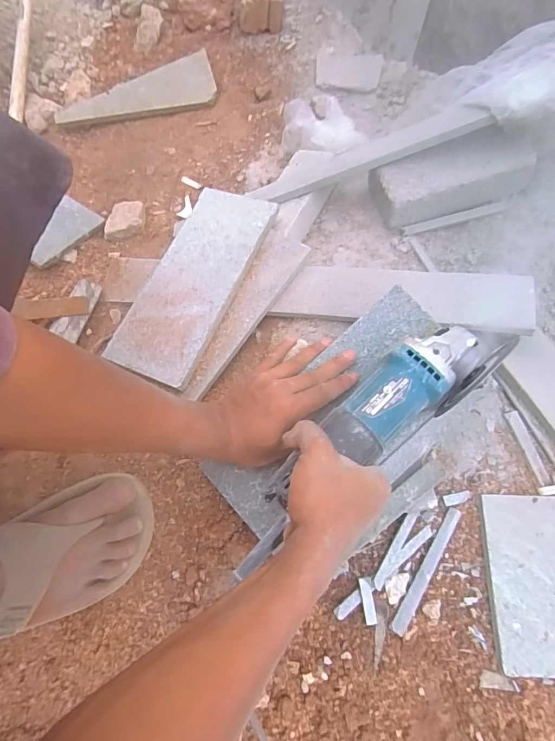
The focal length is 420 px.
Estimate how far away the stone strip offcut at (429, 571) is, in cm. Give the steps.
Endpoints: (458, 509), (395, 634)
Physical size: about 15.6 cm
Apparent size = sqrt((458 - 395)^2 + (634 - 509)^2) = 140 px
Distance from the camera = focal length * physical size / apparent size = 420 * 15.6 / 140 = 46.8 cm
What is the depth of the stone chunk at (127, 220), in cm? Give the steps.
Endpoints: (105, 221), (145, 221)
Physical size: about 6.5 cm
Apparent size = 145 - 105 = 40 px
Distance from the camera = focal length * physical size / apparent size = 420 * 6.5 / 40 = 68.2 cm
